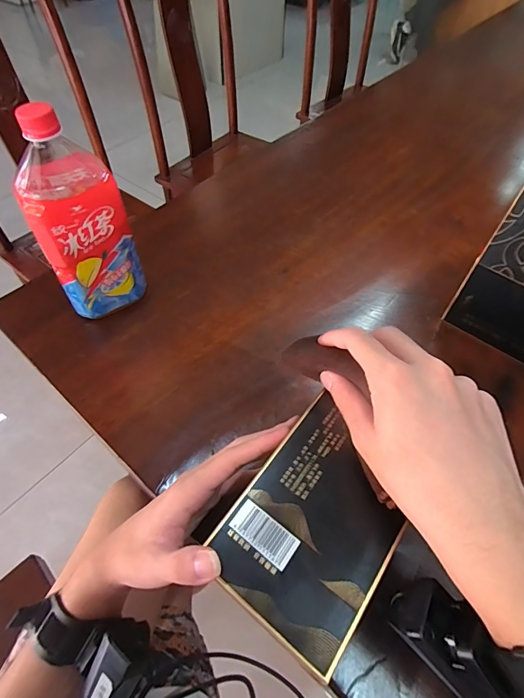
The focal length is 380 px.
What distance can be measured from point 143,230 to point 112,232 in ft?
0.603

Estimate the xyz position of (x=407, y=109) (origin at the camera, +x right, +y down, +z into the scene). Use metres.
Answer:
(0.301, -0.501, 0.808)

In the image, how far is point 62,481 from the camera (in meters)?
1.122

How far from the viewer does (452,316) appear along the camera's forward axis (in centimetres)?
44.9

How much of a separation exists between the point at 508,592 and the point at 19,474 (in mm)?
1304

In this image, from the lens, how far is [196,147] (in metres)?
1.344

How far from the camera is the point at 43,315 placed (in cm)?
46.1

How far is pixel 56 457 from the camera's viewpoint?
3.786 ft

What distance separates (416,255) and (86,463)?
3.499ft

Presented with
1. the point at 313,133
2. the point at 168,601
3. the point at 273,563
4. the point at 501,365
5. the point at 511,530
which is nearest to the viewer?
the point at 511,530

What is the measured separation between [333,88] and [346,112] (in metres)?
1.092

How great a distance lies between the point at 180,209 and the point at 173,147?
2.276 m

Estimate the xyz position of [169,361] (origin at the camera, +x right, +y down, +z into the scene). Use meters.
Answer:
(-0.105, 0.013, 0.426)

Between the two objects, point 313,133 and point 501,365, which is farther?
point 313,133

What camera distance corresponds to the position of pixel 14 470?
3.743ft

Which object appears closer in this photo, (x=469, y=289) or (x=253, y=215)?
(x=469, y=289)

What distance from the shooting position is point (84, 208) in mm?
353

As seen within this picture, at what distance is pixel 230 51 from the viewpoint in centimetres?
130.2

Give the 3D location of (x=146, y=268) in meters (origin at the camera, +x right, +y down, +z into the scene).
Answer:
(-0.154, -0.108, 0.501)

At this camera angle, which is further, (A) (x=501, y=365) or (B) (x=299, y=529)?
(A) (x=501, y=365)

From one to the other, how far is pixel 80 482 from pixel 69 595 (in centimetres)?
95.6

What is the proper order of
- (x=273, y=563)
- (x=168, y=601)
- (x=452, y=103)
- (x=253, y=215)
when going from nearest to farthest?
(x=273, y=563)
(x=168, y=601)
(x=253, y=215)
(x=452, y=103)

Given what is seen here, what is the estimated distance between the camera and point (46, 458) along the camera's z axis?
45.52 inches
